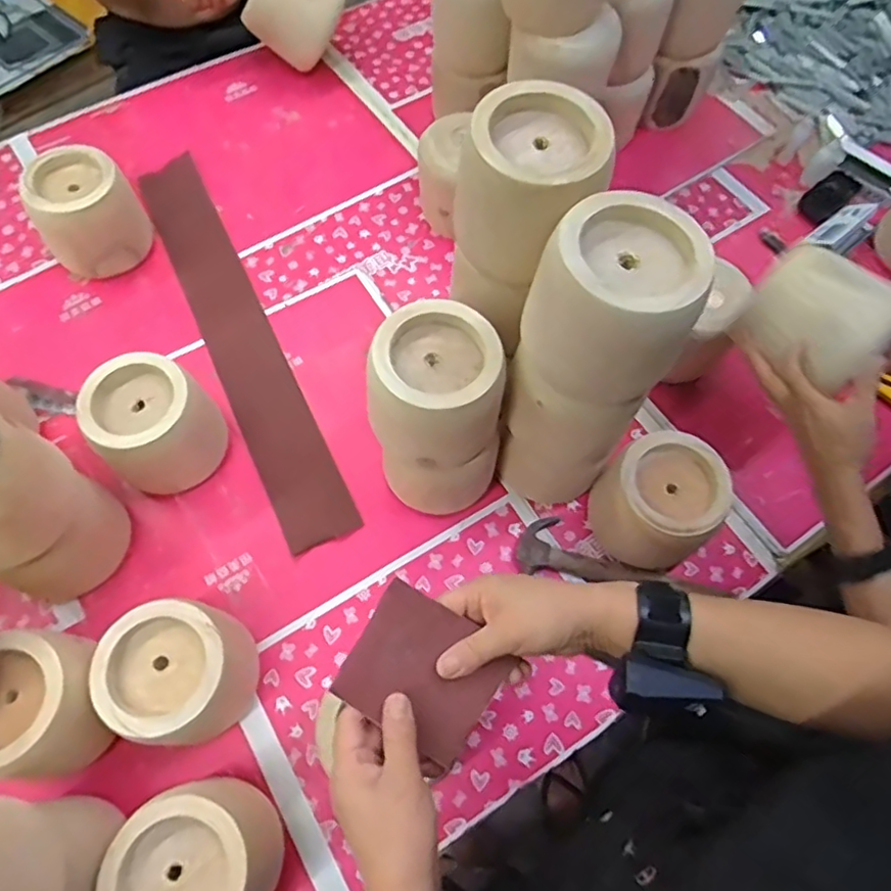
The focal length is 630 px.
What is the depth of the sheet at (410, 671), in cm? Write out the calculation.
Endpoints: (360, 635), (482, 714)
Real size: about 10.4 cm
Apparent size = sqrt((482 - 360)^2 + (714 - 635)^2) = 145 px
Distance = focal length * real size / apparent size = 630 * 10.4 / 145 = 45.2 cm
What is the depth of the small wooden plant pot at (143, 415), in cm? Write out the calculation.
Endpoints: (97, 367), (208, 479)
Real size: about 18.8 cm
Apparent size = sqrt((208 - 97)^2 + (479 - 367)^2) = 158 px
Distance = focal length * real size / apparent size = 630 * 18.8 / 158 = 75.0 cm
